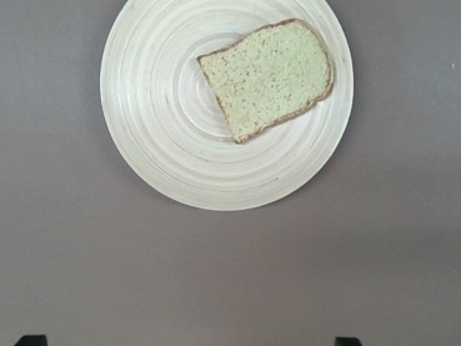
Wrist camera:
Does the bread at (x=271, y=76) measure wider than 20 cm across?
no
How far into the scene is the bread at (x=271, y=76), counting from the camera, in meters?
roughly 0.575 m
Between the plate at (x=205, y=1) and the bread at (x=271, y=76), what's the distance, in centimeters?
roughly 12.1 cm
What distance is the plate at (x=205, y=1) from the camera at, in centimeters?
roughly 58.0 cm
